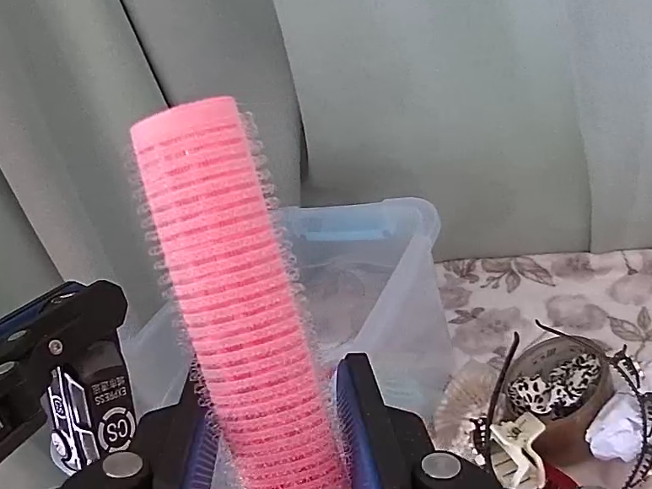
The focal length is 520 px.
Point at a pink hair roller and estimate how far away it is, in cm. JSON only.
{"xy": [191, 151], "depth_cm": 9.7}
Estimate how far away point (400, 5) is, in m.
0.360
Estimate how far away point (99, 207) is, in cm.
44.8
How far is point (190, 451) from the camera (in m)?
0.086
